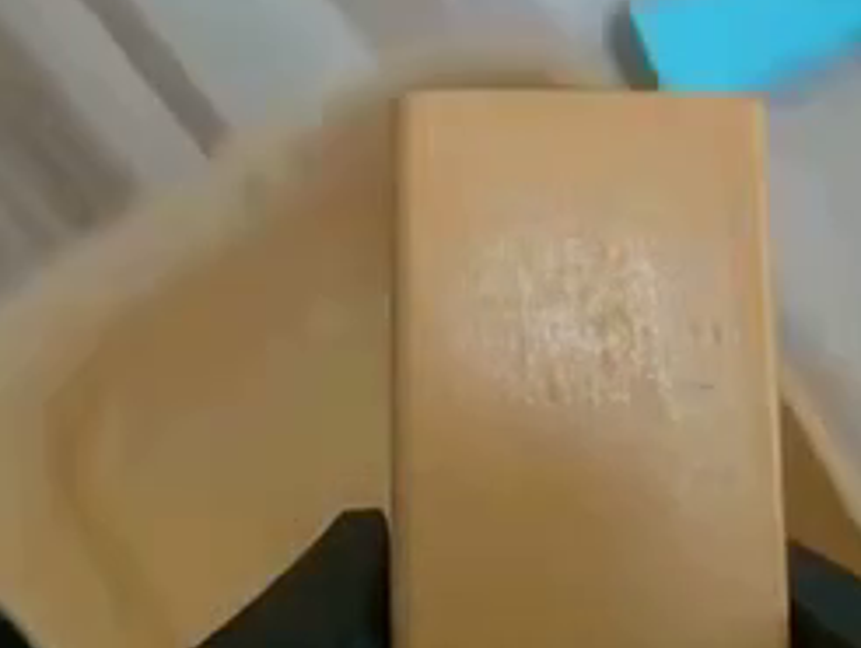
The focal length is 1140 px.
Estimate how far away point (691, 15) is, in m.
0.245
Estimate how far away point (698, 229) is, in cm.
9.0
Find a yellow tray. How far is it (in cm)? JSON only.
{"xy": [134, 436], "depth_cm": 25.4}
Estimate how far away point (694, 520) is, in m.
0.087
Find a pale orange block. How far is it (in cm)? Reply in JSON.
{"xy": [593, 639], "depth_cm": 8.5}
